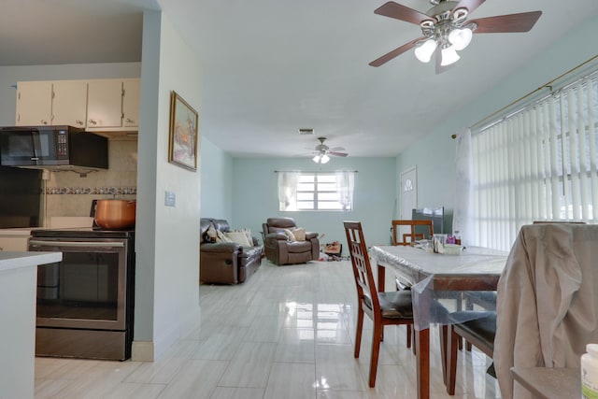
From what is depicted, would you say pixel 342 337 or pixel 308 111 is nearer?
pixel 342 337

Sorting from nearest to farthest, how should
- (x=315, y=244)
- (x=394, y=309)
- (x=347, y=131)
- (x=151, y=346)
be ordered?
(x=394, y=309) → (x=151, y=346) → (x=347, y=131) → (x=315, y=244)

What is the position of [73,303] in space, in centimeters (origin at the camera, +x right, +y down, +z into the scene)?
(-160, 74, 217)

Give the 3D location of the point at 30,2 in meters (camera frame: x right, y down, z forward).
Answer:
(-1.89, -1.39, 2.16)

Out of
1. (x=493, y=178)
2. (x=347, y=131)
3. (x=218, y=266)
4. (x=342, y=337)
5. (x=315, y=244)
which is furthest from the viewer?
(x=315, y=244)

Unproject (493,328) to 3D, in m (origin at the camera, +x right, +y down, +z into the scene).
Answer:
(0.91, 0.60, 1.43)

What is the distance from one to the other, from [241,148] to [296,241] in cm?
241

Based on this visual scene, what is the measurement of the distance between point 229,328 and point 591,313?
251 cm

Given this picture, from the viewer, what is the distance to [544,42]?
2566mm

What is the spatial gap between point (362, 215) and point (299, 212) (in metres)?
1.61

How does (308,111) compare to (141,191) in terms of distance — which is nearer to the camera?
(141,191)

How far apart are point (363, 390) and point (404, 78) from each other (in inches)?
115

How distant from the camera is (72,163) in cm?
248

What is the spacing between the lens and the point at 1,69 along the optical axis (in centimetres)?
313

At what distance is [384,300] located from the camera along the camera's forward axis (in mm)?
1948

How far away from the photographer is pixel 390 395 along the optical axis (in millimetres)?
1698

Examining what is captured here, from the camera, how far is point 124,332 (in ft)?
6.91

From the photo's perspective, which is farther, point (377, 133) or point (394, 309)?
point (377, 133)

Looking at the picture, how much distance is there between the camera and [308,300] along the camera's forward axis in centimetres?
366

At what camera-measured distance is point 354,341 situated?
96.2 inches

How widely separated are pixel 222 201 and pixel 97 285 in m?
5.11

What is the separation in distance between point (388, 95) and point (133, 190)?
303cm

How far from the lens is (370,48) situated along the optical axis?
2.66m
